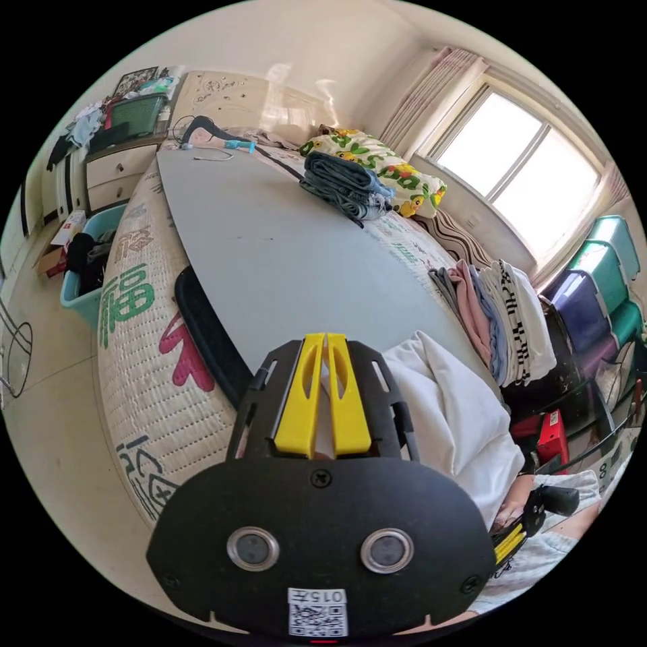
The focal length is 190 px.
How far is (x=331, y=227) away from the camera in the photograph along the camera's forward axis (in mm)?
462

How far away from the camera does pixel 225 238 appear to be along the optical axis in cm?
26.8

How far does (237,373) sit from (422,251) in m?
0.896

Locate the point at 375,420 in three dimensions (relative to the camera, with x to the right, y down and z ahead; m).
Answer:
(0.020, 0.036, 0.068)

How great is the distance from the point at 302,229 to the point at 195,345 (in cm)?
33.6

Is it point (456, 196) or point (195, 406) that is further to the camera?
point (456, 196)

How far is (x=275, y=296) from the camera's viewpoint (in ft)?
0.807

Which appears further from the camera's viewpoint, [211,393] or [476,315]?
[476,315]

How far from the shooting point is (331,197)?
565 millimetres

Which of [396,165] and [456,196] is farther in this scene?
[456,196]

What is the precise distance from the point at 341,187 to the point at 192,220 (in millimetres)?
482

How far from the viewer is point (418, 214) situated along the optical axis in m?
1.280

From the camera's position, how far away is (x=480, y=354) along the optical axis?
484 mm

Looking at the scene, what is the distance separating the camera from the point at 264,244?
0.984ft

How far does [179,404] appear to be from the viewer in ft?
0.450

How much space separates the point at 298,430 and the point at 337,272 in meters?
0.313

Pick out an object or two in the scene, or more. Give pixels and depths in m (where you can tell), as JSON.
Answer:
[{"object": "grey tabletop", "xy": [284, 263], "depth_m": 0.293}, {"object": "bed", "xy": [145, 350]}]

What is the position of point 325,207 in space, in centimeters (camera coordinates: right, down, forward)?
(0.1, -39.5, 54.2)
